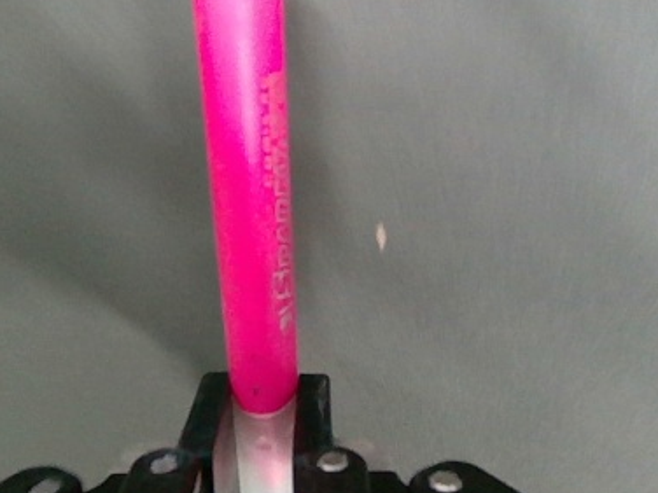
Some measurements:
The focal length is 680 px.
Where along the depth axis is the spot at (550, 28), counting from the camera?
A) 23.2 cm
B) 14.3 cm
B
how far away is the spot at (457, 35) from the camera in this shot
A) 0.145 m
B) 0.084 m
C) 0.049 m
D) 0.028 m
A
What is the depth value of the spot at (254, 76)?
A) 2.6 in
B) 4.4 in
B
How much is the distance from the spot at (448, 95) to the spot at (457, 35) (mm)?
13 mm
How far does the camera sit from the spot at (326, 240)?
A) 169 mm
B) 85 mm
A
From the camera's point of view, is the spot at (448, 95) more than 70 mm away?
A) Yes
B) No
A
